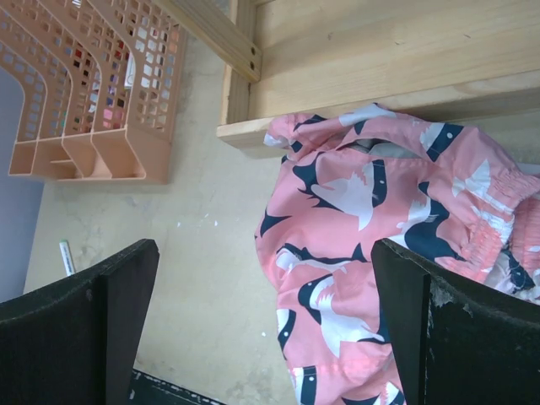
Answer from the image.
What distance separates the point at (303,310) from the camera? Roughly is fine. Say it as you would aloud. thirty-six centimetres
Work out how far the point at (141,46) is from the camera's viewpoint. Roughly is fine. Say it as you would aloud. fifty-five centimetres
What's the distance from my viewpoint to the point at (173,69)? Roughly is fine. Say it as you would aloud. sixty centimetres
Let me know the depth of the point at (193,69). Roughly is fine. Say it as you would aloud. sixty centimetres
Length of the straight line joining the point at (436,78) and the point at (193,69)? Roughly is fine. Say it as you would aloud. thirty-eight centimetres
